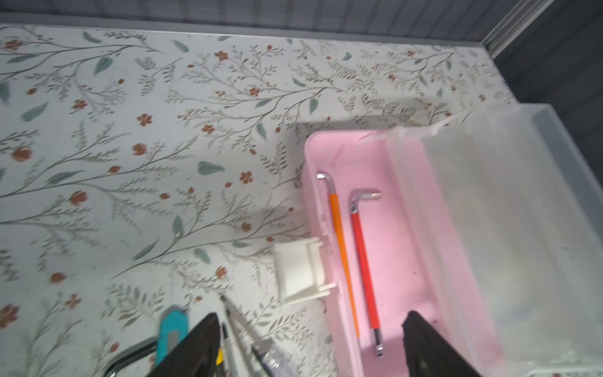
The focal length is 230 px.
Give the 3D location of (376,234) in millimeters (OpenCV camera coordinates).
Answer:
(102, 58, 302)

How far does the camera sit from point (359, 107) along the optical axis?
385 mm

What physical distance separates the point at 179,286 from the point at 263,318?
0.305 ft

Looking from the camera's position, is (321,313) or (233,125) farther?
(233,125)

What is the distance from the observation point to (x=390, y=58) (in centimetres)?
45.0

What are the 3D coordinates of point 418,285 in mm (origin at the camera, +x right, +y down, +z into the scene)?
(153, 118, 288)

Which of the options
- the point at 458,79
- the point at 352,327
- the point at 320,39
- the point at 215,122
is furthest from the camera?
the point at 458,79

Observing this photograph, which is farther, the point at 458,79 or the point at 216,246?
the point at 458,79

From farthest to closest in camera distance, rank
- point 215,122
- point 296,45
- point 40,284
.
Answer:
point 296,45 → point 215,122 → point 40,284

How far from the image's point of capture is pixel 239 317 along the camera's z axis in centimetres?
23.8

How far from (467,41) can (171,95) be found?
0.687m

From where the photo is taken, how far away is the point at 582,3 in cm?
43.3

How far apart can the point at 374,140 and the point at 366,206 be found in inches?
3.39

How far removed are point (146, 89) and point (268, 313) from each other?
308 mm

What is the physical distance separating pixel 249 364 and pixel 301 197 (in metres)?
0.179

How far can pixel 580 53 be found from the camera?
17.37 inches

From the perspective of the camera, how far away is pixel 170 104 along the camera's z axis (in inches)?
12.35

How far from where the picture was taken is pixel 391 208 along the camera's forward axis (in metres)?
0.321

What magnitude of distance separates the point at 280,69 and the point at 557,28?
605mm

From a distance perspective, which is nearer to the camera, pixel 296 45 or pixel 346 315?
pixel 346 315

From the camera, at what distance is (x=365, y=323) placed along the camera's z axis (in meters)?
0.258

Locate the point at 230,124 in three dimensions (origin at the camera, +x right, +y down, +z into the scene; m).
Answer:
(-0.097, -0.082, 0.322)

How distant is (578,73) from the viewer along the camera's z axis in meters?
0.448
